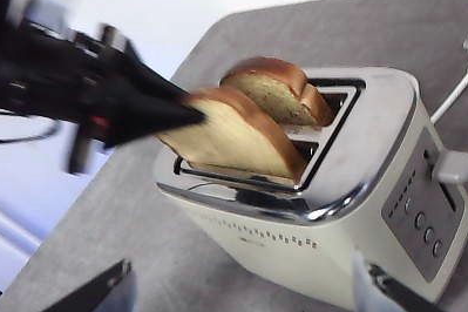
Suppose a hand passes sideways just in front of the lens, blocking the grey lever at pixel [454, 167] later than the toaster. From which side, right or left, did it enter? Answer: left
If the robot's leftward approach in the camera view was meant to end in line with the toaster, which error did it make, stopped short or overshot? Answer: overshot
